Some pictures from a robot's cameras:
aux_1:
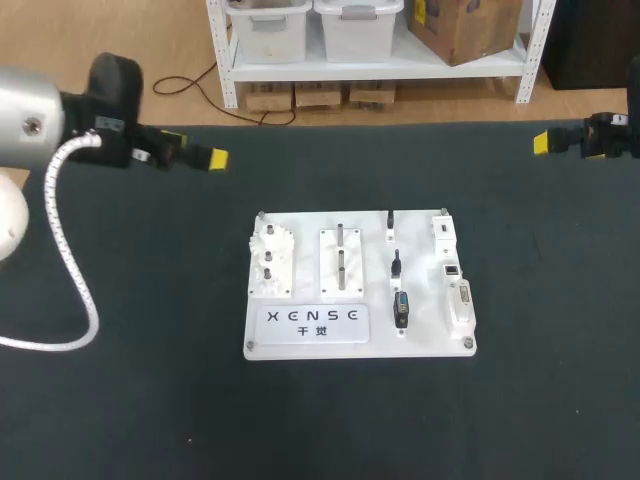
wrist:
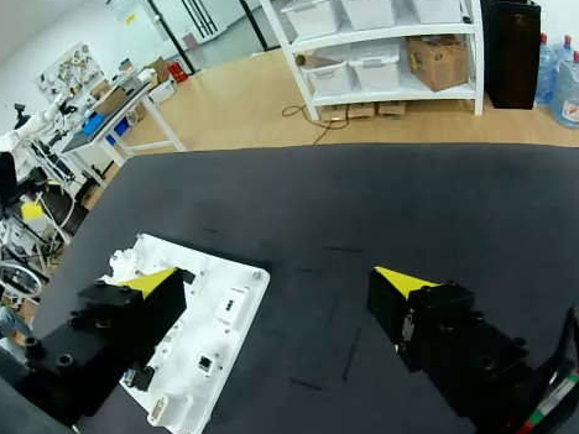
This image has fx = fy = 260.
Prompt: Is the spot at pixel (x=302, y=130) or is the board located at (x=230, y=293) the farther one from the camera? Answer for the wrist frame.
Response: The farther one is the spot at pixel (x=302, y=130).

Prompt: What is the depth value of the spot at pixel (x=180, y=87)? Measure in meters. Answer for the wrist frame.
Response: 3.207m or so.

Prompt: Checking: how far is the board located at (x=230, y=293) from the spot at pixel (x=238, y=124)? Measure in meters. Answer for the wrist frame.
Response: Just about 1.851m.

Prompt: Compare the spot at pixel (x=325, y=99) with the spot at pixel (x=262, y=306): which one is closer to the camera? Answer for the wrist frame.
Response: the spot at pixel (x=262, y=306)

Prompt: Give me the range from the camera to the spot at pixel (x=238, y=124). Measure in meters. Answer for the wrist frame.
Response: The depth is 1.922m.

